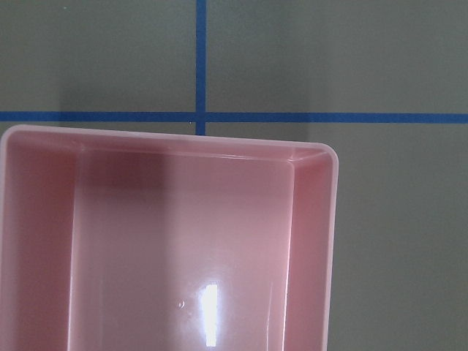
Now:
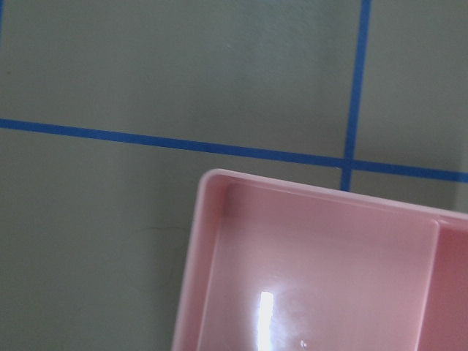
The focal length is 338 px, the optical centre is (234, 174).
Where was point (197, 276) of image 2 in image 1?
[28, 245]
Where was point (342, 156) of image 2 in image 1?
[194, 110]
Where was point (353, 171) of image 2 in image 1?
[207, 124]
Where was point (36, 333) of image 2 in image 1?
out of view
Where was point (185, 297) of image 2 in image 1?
[1, 266]
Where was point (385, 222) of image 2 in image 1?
[243, 171]
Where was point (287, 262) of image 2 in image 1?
[151, 224]
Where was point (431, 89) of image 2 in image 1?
[273, 32]
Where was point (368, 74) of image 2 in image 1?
[210, 23]
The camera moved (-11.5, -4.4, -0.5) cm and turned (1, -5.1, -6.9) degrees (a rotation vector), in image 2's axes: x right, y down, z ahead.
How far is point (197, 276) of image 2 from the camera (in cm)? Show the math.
Same point in image 1: (28, 245)
Lens distortion: small
Corrected for the turn = (28, 245) rotated by (-1, 5.1, 6.9) degrees = (60, 225)
Shift in x = 60 − 197 = -137 px
Pixels from centre = 60 − 234 = -174 px
Depth = (focal length × move right − pixels from centre × move ahead) ÷ shift = (338 × (-11.5) − (-174) × (-0.5)) ÷ (-137) = (-3887 − 87) ÷ (-137) = -3974 ÷ (-137) = 29.0 cm
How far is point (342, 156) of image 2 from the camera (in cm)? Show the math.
Same point in image 1: (194, 110)
Lens distortion: small
Corrected for the turn = (194, 110) rotated by (-1, 5.1, 6.9) degrees = (232, 114)
Shift in x = 232 − 342 = -110 px
Pixels from centre = 232 − 234 = -2 px
Depth = (focal length × move right − pixels from centre × move ahead) ÷ shift = (338 × (-11.5) − (-2) × (-0.5)) ÷ (-110) = (-3887 − 1) ÷ (-110) = -3888 ÷ (-110) = 35.3 cm
